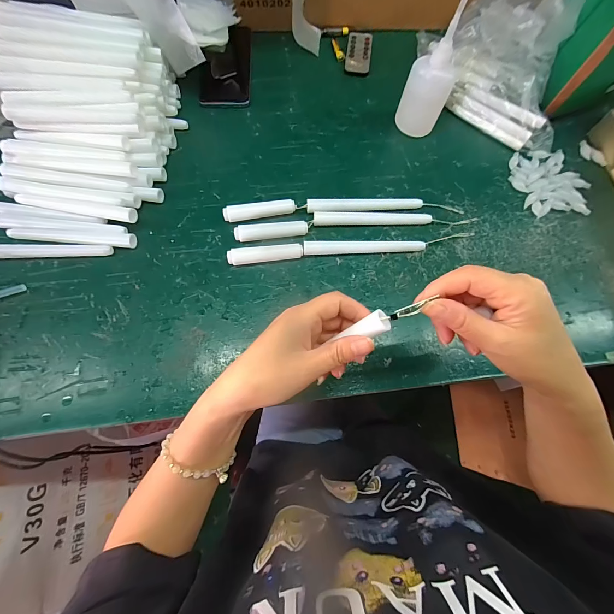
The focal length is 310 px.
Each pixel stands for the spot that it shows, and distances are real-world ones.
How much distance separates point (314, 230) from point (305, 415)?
0.305 m

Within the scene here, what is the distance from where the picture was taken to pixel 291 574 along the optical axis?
21.2 cm

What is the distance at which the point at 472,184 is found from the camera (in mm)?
423

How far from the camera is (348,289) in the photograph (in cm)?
36.9

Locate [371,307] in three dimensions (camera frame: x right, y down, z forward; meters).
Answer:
(0.077, 0.000, 0.365)

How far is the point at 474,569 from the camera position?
208 millimetres

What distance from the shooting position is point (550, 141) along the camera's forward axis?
0.430 meters

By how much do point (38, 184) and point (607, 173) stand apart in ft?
2.482

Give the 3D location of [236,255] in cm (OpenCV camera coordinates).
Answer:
(-8.3, -6.0, 36.1)

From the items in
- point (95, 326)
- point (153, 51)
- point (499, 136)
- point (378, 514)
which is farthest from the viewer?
point (499, 136)

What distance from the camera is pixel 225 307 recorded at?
14.11 inches

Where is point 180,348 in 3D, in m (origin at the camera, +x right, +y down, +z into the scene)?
(-0.142, 0.046, 0.343)

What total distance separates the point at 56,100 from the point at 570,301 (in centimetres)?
66.6

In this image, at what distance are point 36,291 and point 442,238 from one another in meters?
0.500

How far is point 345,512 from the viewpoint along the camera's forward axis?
313 mm

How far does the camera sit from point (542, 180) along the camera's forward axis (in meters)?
0.420

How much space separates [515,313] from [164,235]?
378mm

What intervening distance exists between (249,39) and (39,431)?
2.008 feet

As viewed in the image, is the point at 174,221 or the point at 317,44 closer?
the point at 174,221

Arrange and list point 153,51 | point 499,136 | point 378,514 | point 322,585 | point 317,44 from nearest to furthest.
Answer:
point 322,585
point 378,514
point 153,51
point 499,136
point 317,44

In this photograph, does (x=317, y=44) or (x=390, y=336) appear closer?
(x=390, y=336)

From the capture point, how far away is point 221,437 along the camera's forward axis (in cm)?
24.0

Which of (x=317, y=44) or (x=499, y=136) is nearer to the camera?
(x=499, y=136)
